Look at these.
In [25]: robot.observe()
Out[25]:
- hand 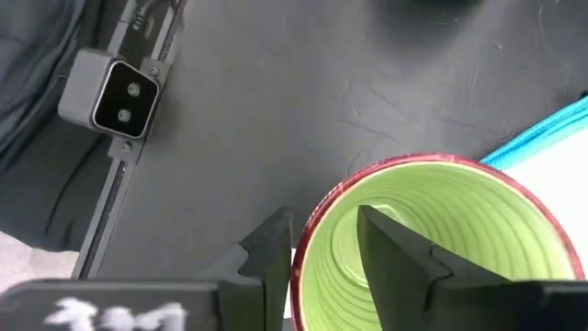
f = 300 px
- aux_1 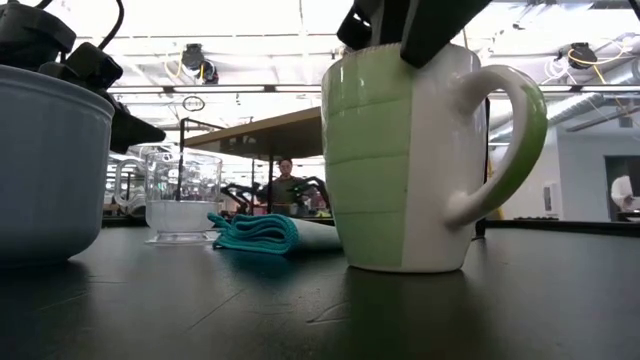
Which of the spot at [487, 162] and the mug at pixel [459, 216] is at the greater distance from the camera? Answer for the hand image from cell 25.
the spot at [487, 162]
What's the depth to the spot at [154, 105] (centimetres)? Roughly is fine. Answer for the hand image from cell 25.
~21 centimetres
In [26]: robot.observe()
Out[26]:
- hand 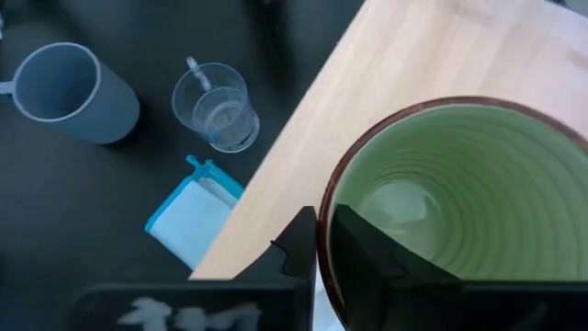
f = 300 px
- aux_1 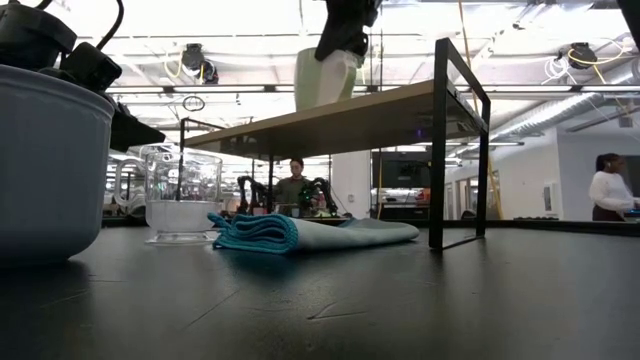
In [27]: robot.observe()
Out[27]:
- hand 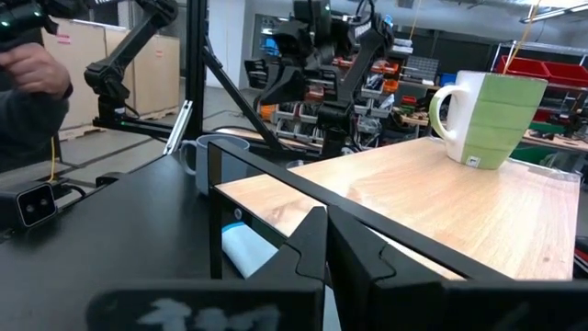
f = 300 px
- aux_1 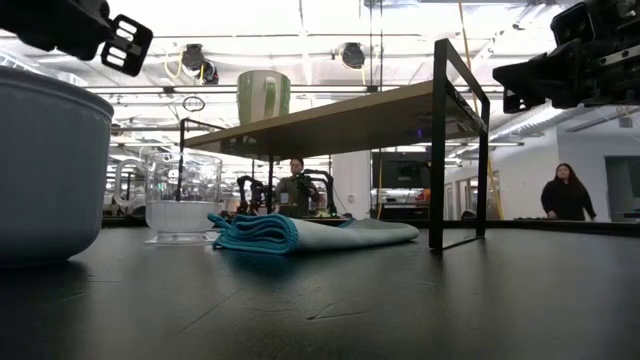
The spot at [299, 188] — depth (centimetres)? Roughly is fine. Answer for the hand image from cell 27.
~15 centimetres
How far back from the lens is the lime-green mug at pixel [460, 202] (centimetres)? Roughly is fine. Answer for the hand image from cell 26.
~14 centimetres
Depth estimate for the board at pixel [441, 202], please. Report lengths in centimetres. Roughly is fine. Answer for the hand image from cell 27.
~24 centimetres
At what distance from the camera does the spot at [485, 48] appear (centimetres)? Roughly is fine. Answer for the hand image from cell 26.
~21 centimetres
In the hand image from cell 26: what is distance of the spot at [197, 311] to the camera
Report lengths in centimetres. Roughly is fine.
~3 centimetres
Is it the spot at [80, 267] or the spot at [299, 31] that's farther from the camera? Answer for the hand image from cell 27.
the spot at [299, 31]
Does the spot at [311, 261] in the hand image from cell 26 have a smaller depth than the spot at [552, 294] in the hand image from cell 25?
no
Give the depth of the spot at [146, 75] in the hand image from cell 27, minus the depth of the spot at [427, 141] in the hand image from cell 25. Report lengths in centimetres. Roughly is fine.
321 centimetres
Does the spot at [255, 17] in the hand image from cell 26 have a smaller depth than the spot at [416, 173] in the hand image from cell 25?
no
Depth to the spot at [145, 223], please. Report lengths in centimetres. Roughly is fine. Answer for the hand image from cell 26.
~34 centimetres
